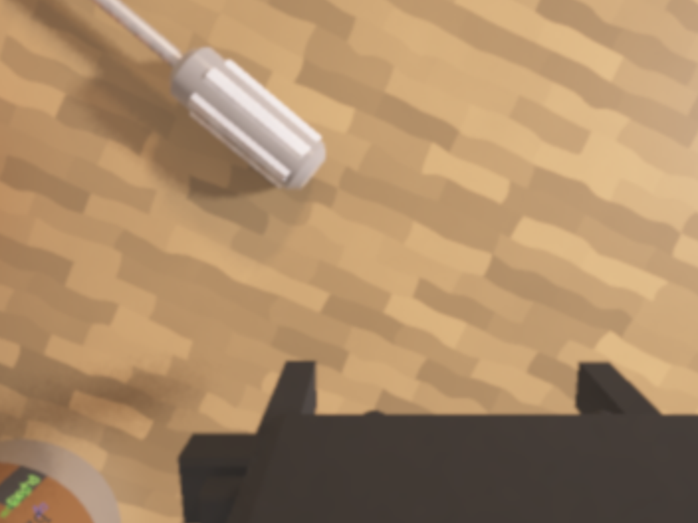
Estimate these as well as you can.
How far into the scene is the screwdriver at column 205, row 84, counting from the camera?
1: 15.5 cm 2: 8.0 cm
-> 1
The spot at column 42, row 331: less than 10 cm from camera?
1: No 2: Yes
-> 1
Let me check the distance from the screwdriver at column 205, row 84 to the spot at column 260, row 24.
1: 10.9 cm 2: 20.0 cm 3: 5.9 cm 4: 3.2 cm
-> 4
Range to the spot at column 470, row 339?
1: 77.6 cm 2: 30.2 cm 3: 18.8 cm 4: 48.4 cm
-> 3
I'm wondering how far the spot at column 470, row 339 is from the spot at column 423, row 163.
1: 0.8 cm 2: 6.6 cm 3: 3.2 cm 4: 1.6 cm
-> 2
